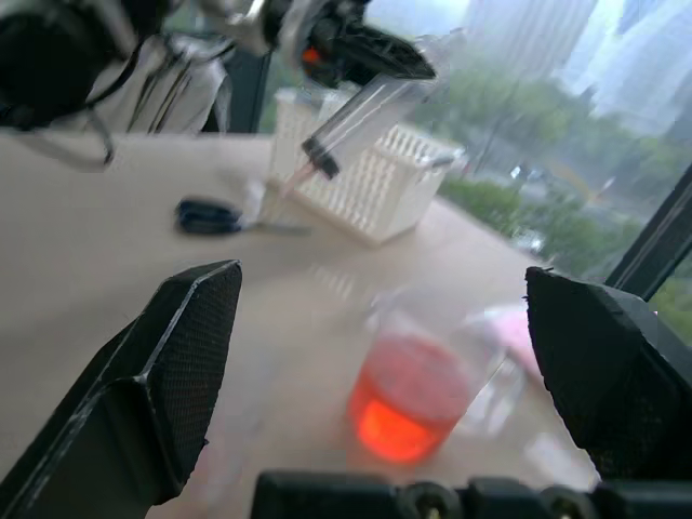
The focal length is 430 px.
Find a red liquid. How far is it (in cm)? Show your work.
Pixel: (402, 422)
Edges: (359, 375), (455, 423)
Span in pixels = sqrt((455 - 359)**2 + (423 - 375)**2) = 107 px
Physical span ~ 7.3 cm
Depth = focal length * physical span / span in pixels = 430 * 7.3 / 107 = 29.3 cm
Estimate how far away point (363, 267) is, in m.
0.513
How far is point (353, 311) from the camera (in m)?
0.433
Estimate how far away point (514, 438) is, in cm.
34.6
